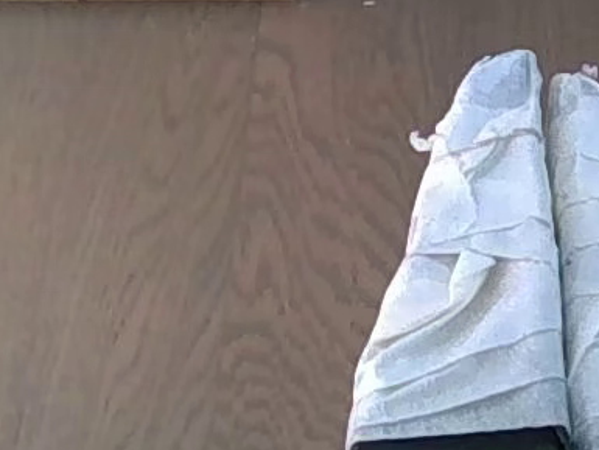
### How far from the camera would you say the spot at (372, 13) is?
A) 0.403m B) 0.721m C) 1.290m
B

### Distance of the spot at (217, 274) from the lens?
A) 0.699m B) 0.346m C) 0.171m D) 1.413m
A

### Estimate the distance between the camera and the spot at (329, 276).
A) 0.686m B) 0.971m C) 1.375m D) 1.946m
A

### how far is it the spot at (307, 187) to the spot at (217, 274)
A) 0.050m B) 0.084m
B

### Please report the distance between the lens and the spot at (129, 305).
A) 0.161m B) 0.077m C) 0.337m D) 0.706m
D

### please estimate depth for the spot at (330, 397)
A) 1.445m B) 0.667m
B

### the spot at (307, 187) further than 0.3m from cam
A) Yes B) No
A

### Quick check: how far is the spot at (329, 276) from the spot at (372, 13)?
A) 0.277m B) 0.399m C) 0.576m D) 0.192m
D

